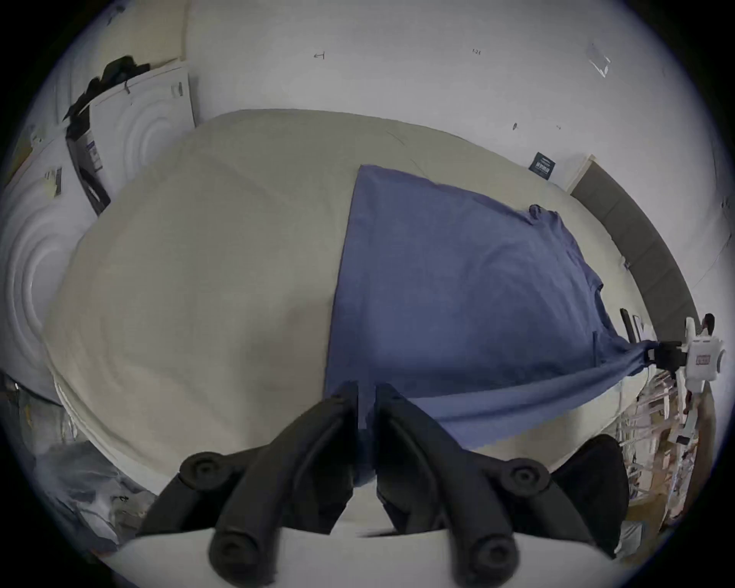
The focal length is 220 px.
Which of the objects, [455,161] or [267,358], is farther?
[455,161]

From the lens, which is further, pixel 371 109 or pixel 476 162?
pixel 371 109

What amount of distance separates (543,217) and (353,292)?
1.791ft

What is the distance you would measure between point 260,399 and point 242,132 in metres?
0.72

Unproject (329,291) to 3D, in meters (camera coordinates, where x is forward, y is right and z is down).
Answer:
(0.240, -0.043, -0.004)

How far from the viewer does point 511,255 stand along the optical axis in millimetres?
329

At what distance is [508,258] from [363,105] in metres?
0.93

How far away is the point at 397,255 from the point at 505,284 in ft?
0.58

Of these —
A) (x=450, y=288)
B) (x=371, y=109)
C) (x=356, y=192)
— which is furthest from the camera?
(x=371, y=109)

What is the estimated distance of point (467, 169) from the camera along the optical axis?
524mm

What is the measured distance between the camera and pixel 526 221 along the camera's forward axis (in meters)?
0.41

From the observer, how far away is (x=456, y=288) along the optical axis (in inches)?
10.72

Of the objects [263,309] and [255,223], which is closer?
[263,309]

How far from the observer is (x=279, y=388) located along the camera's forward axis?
0.18 meters

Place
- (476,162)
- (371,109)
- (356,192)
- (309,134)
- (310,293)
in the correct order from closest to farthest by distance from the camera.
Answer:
(310,293), (356,192), (309,134), (476,162), (371,109)

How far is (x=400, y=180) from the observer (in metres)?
0.38

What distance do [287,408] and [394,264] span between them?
8.10 inches

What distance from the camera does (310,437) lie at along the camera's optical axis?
6.4 cm

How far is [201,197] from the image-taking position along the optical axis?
0.29 meters

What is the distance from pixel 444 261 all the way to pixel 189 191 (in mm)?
472

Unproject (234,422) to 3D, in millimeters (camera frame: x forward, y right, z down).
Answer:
(156, -126, 120)

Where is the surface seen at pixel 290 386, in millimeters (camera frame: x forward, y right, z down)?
(185, -73, 86)

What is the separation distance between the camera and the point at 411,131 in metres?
0.67
